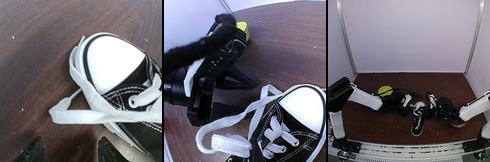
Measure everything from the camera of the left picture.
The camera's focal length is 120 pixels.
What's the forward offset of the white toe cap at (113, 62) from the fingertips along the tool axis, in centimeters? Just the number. 2.8
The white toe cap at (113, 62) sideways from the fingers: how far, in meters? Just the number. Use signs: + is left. -0.035
